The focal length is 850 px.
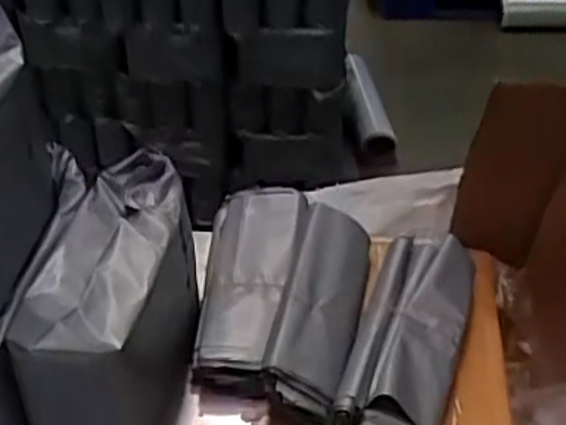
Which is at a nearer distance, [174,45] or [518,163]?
[518,163]

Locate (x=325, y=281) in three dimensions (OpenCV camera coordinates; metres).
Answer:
(0.032, 0.052, 0.635)

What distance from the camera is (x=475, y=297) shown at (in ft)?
2.103

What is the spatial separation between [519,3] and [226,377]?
862 millimetres

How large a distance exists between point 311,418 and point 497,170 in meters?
0.237

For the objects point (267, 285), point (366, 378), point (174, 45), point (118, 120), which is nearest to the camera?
point (366, 378)

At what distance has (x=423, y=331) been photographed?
59.4cm

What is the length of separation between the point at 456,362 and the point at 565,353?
0.562ft

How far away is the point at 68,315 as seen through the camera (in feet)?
1.684

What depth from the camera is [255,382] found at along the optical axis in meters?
0.602

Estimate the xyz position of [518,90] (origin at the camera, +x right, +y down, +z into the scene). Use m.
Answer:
(0.166, -0.086, 0.599)

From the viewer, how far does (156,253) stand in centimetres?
56.0

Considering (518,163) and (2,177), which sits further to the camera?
(518,163)

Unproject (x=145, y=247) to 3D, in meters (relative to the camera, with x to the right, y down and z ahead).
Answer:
(-0.091, 0.023, 0.563)

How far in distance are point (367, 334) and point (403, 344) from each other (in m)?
0.026

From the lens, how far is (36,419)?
542mm

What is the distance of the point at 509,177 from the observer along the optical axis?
0.657 metres

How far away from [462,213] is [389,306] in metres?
0.116

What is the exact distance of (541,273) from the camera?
0.693 m

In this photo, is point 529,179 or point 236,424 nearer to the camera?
point 236,424

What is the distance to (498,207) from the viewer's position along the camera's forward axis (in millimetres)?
681

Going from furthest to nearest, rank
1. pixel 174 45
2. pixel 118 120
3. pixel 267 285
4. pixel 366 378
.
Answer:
pixel 118 120 > pixel 174 45 > pixel 267 285 > pixel 366 378
